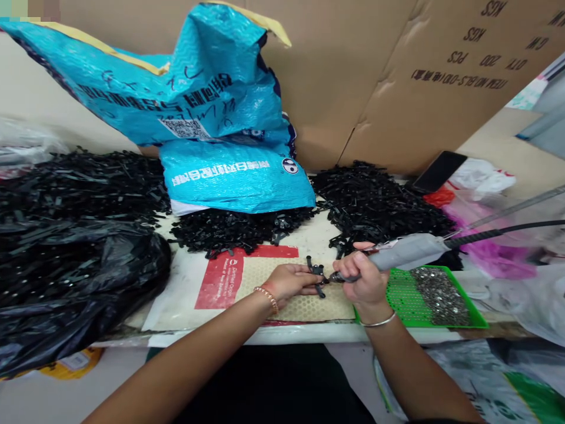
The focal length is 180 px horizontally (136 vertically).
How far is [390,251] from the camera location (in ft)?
0.817

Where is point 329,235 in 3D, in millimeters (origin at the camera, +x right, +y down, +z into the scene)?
(129, 83, 507)

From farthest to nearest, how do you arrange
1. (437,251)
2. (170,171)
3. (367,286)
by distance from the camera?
(170,171), (367,286), (437,251)

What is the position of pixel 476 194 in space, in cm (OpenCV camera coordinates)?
(52.2, -6.1, 48.9)

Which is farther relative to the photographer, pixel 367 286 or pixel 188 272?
pixel 188 272

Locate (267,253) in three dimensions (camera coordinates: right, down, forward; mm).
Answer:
(-36, 133, 450)

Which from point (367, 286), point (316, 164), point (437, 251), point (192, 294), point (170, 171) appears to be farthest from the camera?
point (316, 164)

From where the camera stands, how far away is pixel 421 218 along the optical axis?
1.474 feet

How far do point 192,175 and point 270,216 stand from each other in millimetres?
208

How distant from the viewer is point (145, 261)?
0.978 feet

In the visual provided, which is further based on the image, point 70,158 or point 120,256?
point 70,158

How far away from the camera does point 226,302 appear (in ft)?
1.187

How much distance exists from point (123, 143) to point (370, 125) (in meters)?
0.740

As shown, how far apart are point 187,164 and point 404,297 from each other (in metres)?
0.604

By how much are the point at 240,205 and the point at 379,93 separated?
0.474 meters

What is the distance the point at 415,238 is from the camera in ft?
0.743

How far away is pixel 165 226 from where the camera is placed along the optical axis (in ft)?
1.555

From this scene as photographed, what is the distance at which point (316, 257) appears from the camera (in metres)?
0.451

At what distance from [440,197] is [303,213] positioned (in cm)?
47.0

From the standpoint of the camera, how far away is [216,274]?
401mm

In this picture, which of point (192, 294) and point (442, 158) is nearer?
point (192, 294)

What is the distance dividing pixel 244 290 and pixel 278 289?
0.347 ft

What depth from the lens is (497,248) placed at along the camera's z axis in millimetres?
430
